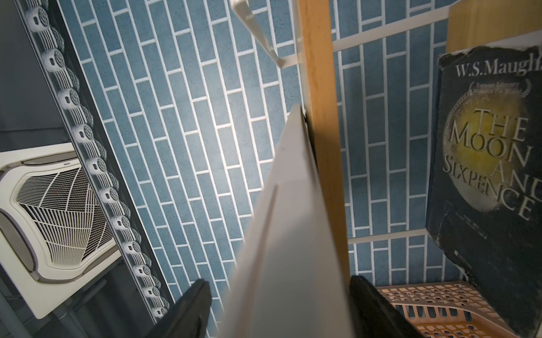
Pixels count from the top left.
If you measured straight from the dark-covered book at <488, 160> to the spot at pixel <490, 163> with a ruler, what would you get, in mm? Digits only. 3
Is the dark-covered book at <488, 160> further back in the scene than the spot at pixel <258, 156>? no
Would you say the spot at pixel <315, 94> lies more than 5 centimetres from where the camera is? yes
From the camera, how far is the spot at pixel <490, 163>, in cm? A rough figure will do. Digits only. 17
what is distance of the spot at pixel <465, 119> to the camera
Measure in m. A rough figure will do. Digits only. 0.19
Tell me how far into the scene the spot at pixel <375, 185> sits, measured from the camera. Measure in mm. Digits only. 435
